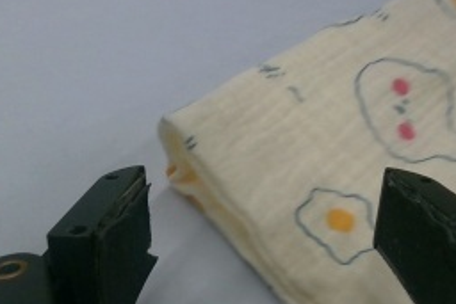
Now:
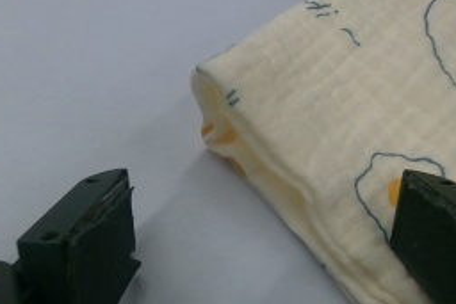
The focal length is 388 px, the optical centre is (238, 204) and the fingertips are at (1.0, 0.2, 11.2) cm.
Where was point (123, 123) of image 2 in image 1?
[94, 163]
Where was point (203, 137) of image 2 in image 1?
[168, 177]
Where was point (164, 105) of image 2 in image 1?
[131, 149]
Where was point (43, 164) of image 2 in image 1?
[19, 198]
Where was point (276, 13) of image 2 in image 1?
[233, 75]
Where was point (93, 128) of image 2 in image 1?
[66, 167]
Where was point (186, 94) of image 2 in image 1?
[150, 140]
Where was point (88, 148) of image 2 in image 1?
[62, 184]
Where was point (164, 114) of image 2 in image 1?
[131, 156]
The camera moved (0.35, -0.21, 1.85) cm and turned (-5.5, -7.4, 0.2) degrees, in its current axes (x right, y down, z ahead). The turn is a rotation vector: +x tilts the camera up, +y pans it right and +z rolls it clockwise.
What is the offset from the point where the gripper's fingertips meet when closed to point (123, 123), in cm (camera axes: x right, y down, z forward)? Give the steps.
In image 1: (94, 163)
Lens distortion: small
Corrected for the turn = (94, 163) rotated by (5.5, 7.4, -0.2) degrees = (147, 128)
Shift in x = 147 − 123 = 24 px
Pixels from centre = 147 − 238 = -91 px
Depth = (focal length × move right − pixels from centre × move ahead) ÷ shift = (388 × 0.35 − (-91) × 1.85) ÷ 24 = (135.8 − (-168.35)) ÷ 24 = 304.15 ÷ 24 = 12.7 cm
Right of the camera = (x − centre x) × depth ÷ focal length = (123 − 238) × 12.7 ÷ 388 = -3.8 cm
Down from the camera = (y − centre y) × depth ÷ focal length = (123 − 204) × 12.7 ÷ 388 = -2.7 cm
From the fingertips = (right, down, depth) − fingertips = (-3.8, -2.7, 12.7) − (1.0, 0.2, 11.2) = (-4.8, -2.9, 1.5) cm
Between the fingers? no
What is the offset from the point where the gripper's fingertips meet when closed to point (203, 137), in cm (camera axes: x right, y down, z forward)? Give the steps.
In image 1: (168, 177)
Lens distortion: small
Corrected for the turn = (168, 177) rotated by (5.5, 7.4, -0.2) degrees = (218, 140)
Shift in x = 218 − 203 = 15 px
Pixels from centre = 218 − 238 = -20 px
Depth = (focal length × move right − pixels from centre × move ahead) ÷ shift = (388 × 0.35 − (-20) × 1.85) ÷ 15 = (135.8 − (-37)) ÷ 15 = 172.8 ÷ 15 = 11.5 cm
Right of the camera = (x − centre x) × depth ÷ focal length = (203 − 238) × 11.5 ÷ 388 = -1.0 cm
Down from the camera = (y − centre y) × depth ÷ focal length = (137 − 204) × 11.5 ÷ 388 = -2.0 cm
From the fingertips = (right, down, depth) − fingertips = (-1.0, -2.0, 11.5) − (1.0, 0.2, 11.2) = (-2.0, -2.2, 0.3) cm
Between the fingers? no
